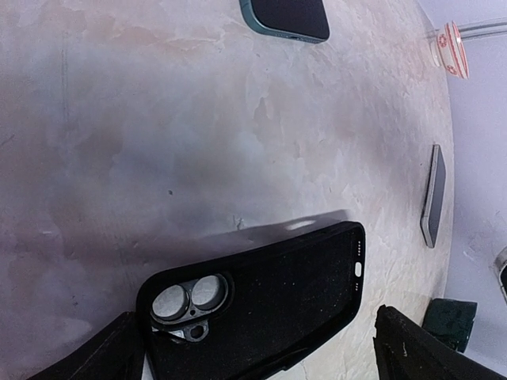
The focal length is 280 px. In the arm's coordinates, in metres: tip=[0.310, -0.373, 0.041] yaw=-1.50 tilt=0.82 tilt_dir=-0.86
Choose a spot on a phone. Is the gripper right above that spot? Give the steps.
Phone: at (430, 221)
Going straight down, the gripper lands at: (214, 305)
Gap right in the picture ≈ 0.309 m
Gap up in the picture ≈ 0.004 m
Picture right, in the arm's axes = (cos(yaw), sin(yaw)) = (cos(-1.50), sin(-1.50)) = (0.071, -0.997)
Picture up, in the arm's axes = (-sin(yaw), cos(yaw)) = (0.997, 0.071)
Move = gap right × picture right + gap up × picture up = 0.309 × (0.071, -0.997) + 0.004 × (0.997, 0.071) = (0.026, -0.308) m
Goal = tip + move = (0.310, -0.373) + (0.026, -0.308) = (0.336, -0.681) m
Length of the move = √(0.026² + (-0.308)²) = 0.309 m
Lined up (within 0.02 m)? 0.309 ≥ 0.02, so no
